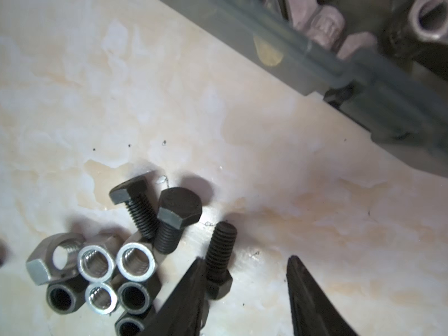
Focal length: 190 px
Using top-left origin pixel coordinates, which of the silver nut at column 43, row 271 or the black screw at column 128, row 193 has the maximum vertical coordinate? The silver nut
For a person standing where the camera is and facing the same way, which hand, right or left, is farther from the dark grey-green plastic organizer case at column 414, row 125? Left
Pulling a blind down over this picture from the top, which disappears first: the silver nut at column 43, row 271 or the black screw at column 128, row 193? The black screw
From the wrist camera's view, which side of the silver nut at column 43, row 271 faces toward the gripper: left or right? Right
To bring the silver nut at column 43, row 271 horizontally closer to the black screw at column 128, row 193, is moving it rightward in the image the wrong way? No
